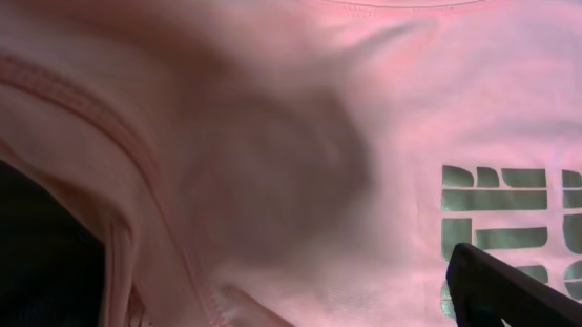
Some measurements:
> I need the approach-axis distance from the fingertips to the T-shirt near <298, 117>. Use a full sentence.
Only counting the approach direction, the T-shirt near <298, 117> is forward of the fingertip plane by 42 millimetres.
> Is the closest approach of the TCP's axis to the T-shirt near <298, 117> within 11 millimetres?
no
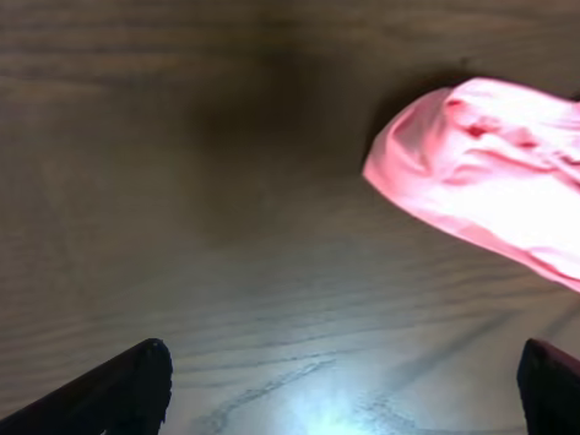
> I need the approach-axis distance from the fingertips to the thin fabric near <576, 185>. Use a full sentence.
Only counting the approach direction, the thin fabric near <576, 185> is forward of the fingertip plane by 174 millimetres.
